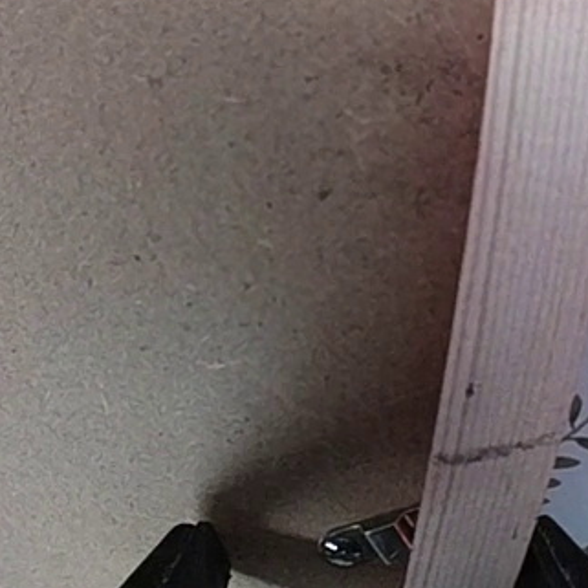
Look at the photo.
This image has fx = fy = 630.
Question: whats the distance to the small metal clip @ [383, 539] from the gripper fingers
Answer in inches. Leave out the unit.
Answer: 0.2

